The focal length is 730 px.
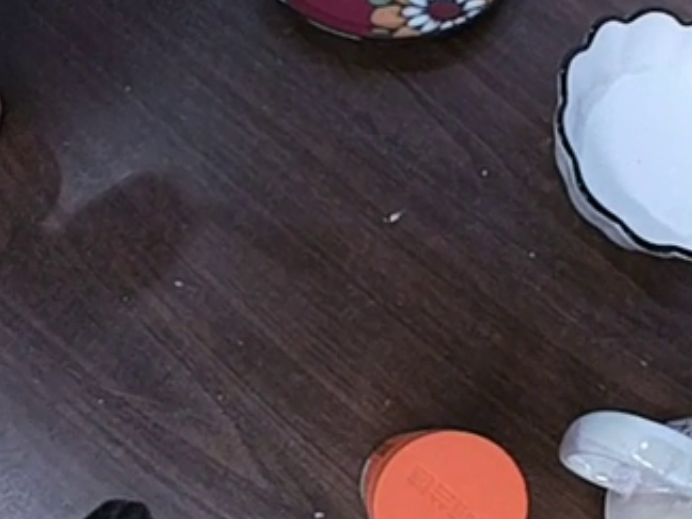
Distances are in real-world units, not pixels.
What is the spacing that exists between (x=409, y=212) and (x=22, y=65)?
238 millimetres

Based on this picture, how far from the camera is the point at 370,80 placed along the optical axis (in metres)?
0.39

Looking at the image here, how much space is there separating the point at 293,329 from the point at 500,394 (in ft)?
0.34

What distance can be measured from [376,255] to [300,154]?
0.217ft

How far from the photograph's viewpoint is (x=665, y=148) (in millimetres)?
369

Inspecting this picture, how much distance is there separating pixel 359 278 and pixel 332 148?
7.1 cm

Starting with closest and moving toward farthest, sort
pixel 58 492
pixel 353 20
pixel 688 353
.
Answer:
pixel 58 492, pixel 688 353, pixel 353 20

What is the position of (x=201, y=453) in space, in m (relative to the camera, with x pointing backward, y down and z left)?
(-0.336, 0.093, 0.069)

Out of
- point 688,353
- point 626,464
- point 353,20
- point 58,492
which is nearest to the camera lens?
point 626,464

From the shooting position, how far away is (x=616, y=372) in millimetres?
347

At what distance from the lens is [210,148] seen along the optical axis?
0.37m

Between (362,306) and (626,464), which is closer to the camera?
(626,464)

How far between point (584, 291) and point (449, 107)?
0.399 feet

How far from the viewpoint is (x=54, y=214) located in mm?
363

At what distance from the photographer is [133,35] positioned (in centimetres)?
38.9

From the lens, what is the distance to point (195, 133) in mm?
375

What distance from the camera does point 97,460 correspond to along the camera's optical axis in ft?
1.09

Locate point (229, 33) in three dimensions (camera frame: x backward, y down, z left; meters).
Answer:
(-0.391, -0.125, 0.067)

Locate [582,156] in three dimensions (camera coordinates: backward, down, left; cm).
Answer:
(-34.8, -5.0, -11.8)

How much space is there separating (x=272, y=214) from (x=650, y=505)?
0.738ft

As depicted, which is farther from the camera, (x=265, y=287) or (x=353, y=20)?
(x=353, y=20)

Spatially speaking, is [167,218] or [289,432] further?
[167,218]

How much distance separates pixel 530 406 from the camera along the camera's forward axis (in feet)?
1.13
